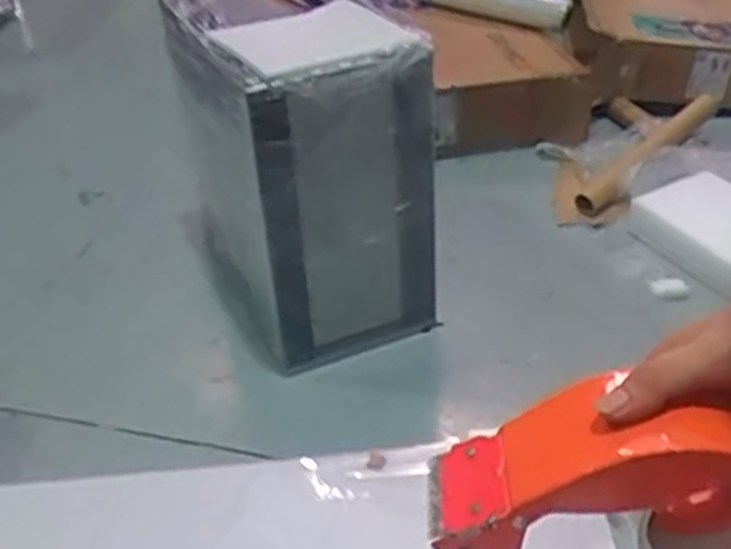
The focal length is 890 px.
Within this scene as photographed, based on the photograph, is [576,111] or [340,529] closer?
[340,529]

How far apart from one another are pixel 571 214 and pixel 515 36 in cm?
58.7

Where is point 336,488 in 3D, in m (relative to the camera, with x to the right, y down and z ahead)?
(-0.024, 0.178, 0.747)

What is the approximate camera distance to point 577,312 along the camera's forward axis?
6.065 feet

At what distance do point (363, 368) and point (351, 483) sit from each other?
0.95 meters

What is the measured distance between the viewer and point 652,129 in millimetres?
2101

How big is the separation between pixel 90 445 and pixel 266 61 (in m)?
0.69

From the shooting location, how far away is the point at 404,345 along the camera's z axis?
174.3cm

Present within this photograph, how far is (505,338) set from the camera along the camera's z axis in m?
1.79

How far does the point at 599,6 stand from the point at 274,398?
4.741 ft

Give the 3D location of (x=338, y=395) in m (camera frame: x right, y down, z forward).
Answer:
(-0.051, 0.227, 1.671)

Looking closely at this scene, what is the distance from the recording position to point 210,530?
2.603ft

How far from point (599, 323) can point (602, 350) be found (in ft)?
0.21

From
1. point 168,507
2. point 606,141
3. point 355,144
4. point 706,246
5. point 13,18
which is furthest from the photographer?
point 13,18

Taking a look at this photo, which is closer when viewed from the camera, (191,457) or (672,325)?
(191,457)

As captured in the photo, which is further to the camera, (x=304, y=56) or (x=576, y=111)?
(x=576, y=111)

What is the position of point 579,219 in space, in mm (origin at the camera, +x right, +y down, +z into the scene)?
(468, -120, 1938)

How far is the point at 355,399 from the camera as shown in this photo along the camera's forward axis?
1687 millimetres

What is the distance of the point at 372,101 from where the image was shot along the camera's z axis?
1.49 m

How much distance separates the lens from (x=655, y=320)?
185.4 centimetres

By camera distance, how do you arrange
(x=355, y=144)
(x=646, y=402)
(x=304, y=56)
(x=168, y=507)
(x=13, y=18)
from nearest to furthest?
(x=646, y=402) < (x=168, y=507) < (x=304, y=56) < (x=355, y=144) < (x=13, y=18)

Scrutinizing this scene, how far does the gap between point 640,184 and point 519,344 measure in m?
0.51

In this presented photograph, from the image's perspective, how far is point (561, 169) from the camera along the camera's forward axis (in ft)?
6.77
